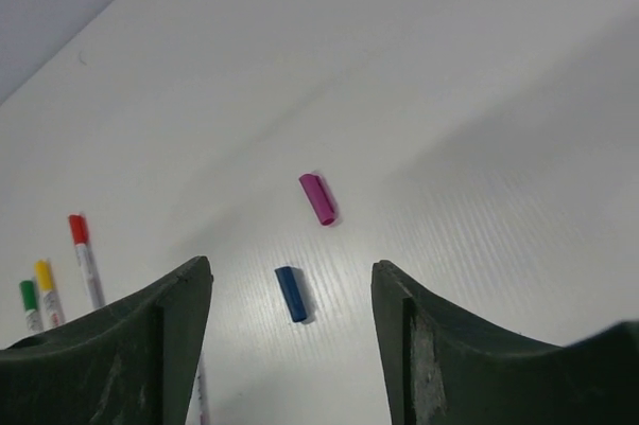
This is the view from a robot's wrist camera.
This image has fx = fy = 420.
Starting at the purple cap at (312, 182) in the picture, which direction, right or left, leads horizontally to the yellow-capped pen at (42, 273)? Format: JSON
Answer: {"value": "left"}
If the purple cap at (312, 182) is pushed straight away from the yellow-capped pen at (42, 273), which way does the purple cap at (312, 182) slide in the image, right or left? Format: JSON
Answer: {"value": "right"}
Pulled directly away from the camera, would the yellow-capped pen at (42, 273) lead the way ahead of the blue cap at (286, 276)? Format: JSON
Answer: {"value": "yes"}
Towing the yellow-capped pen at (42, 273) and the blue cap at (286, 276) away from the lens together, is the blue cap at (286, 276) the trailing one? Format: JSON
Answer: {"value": "yes"}
